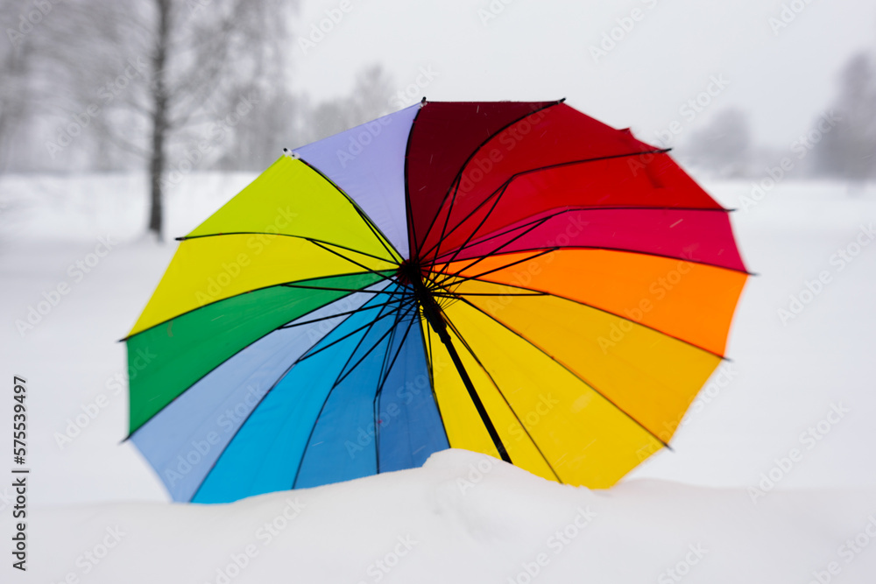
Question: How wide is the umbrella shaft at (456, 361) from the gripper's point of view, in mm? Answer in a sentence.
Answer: To fit around the umbrella shaft at (456, 361), the fingers should spread 12 mm.

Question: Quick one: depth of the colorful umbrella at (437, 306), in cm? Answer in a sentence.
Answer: From the lens, the colorful umbrella at (437, 306) is about 106.1 cm away.

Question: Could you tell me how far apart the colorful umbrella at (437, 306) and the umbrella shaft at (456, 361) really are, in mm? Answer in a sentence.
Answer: The actual distance between the colorful umbrella at (437, 306) and the umbrella shaft at (456, 361) is close to 94 mm.

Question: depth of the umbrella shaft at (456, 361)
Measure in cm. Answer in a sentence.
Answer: In this image, the depth of the umbrella shaft at (456, 361) is roughly 105.2 cm.

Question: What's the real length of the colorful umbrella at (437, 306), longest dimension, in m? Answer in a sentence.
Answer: From one end to the other, the colorful umbrella at (437, 306) is roughly 1.018 m.

